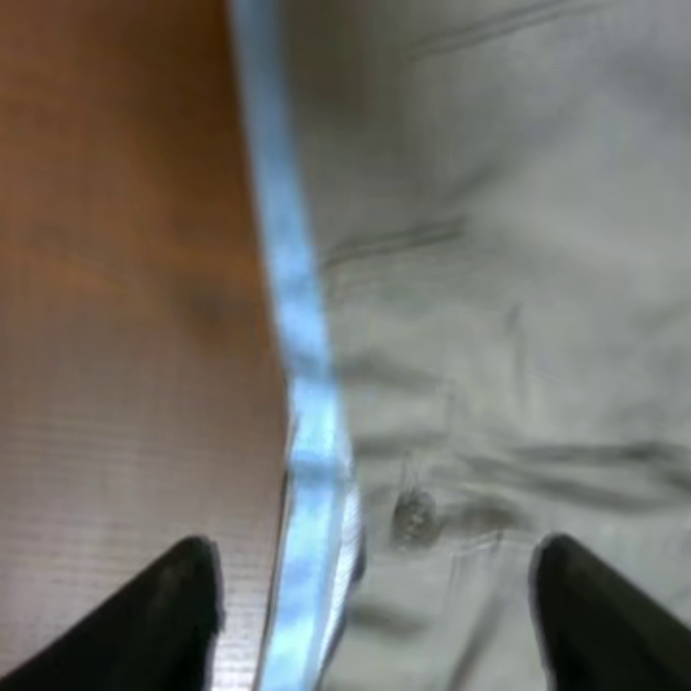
1. Still short of the wrinkled cloth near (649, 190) after the jaws advance 30 centimetres straight ahead? Write 1 for yes and 0 for no.
0
2. So is the wrinkled cloth left of the fingers, or right of them?
Horizontally, the wrinkled cloth is offset from the gripper to the right.
3. Looking at the wrist feed, should the fingers be moved up or down to point at the wrinkled cloth?
For pointing at the wrinkled cloth, the required shift in the wrist image is up.
